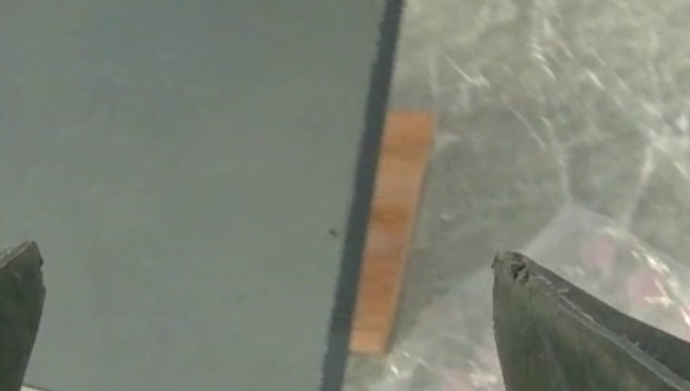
- nearer to lens (the surface at (389,365) / the surface at (407,124)): the surface at (389,365)
- more distant: the surface at (655,97) or the surface at (23,222): the surface at (655,97)
- the surface at (138,217) or the surface at (391,377) nearer camera: the surface at (138,217)
- distance from the surface at (469,173) to the surface at (407,124): 73 millimeters
- the surface at (469,173) distance to camera: 659 millimeters
